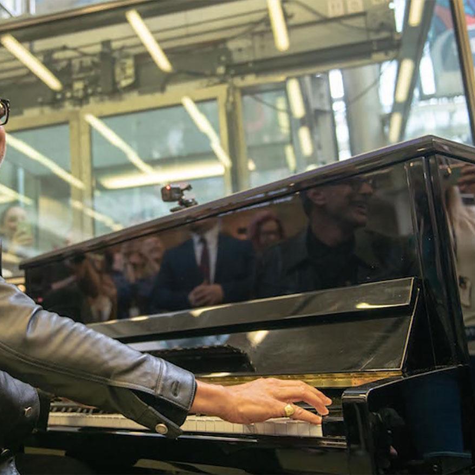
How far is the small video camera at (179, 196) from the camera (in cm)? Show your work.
Endpoints: (161, 198), (192, 188)
Actual span ≈ 13.8 cm
Span in pixels = √((192 − 161)² + (198 − 188)²) = 33 px
Focal length ≈ 640 px
Distance from the camera = focal length × actual span / span in pixels = 640 × 13.8 / 33 = 267.6 cm
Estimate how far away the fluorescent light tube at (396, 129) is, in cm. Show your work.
Endpoints: (396, 112), (393, 142)
Actual span ≈ 19.8 cm
Span in pixels = √((396 − 393)² + (142 − 112)²) = 30 px
Distance from the camera = focal length × actual span / span in pixels = 640 × 19.8 / 30 = 422.4 cm
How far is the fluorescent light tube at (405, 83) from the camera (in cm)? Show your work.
Endpoints: (409, 58), (398, 102)
Actual span ≈ 28.3 cm
Span in pixels = √((409 − 398)² + (102 − 58)²) = 45 px
Distance from the camera = focal length × actual span / span in pixels = 640 × 28.3 / 45 = 402.5 cm
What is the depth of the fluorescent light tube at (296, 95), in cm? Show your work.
Endpoints: (291, 78), (300, 119)
Actual span ≈ 28.2 cm
Span in pixels = √((300 − 291)² + (119 − 78)²) = 42 px
Distance from the camera = focal length × actual span / span in pixels = 640 × 28.2 / 42 = 429.7 cm
